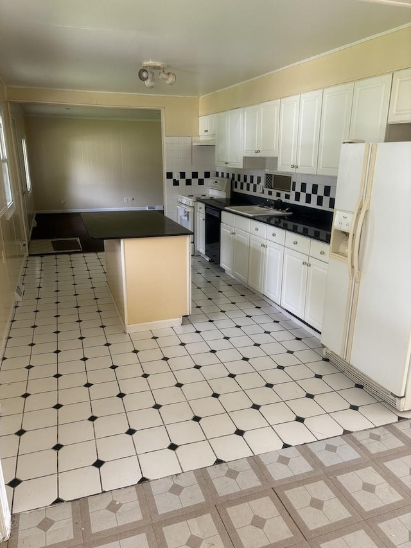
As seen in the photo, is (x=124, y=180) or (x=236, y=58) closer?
(x=236, y=58)

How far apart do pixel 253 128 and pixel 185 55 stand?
1419 millimetres

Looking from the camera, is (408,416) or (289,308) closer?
(408,416)

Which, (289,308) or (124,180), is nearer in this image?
(289,308)

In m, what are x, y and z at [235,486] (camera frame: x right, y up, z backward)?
(0.15, -1.07, -2.01)

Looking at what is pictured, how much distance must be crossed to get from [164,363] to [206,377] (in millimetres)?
391

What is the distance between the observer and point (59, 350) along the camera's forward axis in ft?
11.1

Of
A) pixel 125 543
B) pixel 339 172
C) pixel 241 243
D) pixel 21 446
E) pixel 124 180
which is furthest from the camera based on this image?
pixel 124 180

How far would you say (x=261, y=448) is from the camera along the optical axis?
2.27 metres

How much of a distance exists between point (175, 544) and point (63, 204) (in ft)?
32.6

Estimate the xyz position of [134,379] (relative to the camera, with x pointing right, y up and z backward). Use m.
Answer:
(-0.53, -0.78, -2.95)

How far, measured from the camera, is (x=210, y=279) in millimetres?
5184

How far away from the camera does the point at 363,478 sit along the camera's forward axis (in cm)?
207

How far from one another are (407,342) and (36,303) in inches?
144

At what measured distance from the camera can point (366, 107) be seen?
3164mm

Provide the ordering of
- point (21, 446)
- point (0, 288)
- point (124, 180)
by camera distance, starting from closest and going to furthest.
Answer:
1. point (21, 446)
2. point (0, 288)
3. point (124, 180)

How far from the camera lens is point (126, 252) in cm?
355

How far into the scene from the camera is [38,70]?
4379 mm

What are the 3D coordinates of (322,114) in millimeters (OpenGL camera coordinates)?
(1073, 1472, -3670)

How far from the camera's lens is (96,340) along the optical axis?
3.55 meters

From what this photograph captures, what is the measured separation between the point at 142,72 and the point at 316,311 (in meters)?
2.92

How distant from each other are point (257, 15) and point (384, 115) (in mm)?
1188

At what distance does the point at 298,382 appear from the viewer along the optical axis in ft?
9.59
